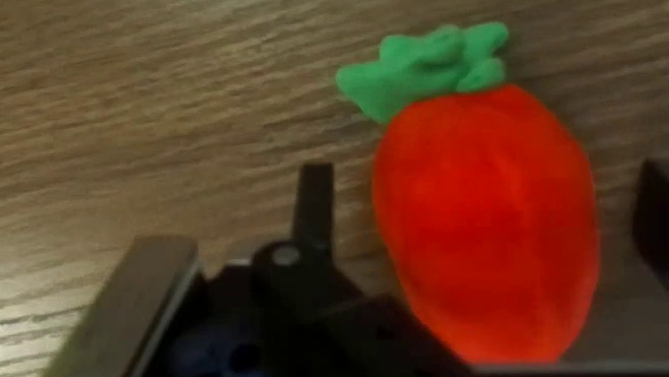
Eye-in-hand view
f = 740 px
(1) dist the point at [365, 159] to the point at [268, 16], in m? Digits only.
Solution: 0.045
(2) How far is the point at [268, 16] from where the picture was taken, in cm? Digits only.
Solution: 19.0
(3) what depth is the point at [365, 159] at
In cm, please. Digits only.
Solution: 19.3
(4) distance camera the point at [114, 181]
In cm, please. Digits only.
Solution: 21.0
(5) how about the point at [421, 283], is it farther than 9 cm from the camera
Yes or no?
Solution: Yes.
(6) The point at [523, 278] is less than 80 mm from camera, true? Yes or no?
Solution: No.
